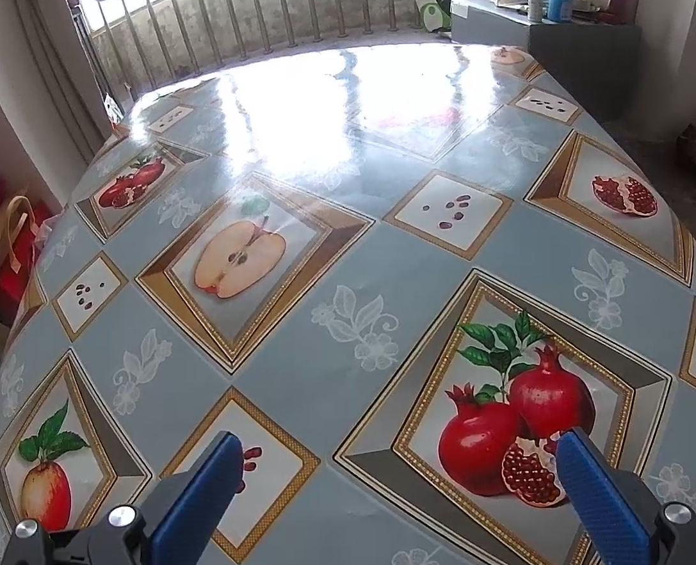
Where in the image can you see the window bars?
(283,2)

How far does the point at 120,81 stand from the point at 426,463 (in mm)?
2711

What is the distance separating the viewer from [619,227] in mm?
228

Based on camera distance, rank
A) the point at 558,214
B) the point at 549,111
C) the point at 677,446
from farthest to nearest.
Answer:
the point at 549,111 > the point at 558,214 > the point at 677,446

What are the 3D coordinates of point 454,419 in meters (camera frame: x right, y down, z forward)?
(0.050, 0.064, 0.172)

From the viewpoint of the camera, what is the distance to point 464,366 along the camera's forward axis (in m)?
0.189

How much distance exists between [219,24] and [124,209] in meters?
2.161

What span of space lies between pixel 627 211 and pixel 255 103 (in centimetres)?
40.5

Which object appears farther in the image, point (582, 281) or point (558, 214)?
point (558, 214)

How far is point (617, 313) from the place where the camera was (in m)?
0.188

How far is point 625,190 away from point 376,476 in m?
0.278

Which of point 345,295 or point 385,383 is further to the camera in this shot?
point 345,295

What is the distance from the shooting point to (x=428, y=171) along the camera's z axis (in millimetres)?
289

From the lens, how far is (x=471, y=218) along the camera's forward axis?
0.825ft

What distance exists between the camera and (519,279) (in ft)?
0.706

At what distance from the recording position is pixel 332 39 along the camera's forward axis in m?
2.003

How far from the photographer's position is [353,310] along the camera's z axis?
0.221 meters

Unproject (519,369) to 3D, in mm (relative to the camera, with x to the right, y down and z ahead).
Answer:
(86, 43, 181)
